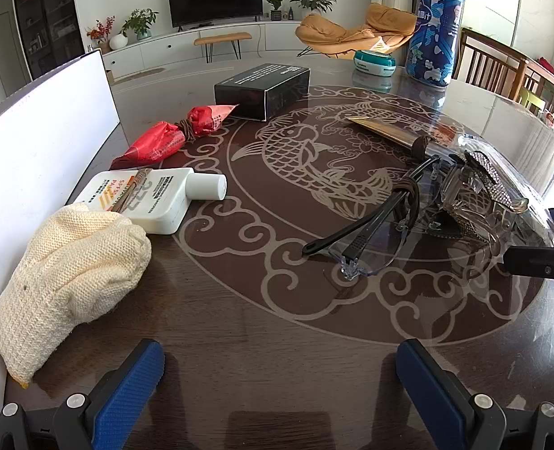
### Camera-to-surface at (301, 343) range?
11.2 cm

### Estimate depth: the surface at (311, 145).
22.2 cm

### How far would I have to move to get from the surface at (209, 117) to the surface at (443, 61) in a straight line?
41.7 cm

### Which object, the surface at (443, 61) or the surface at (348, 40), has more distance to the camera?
the surface at (348, 40)

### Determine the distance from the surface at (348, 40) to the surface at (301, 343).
187.1 cm

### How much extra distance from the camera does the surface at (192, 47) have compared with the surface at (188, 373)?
208.5 cm

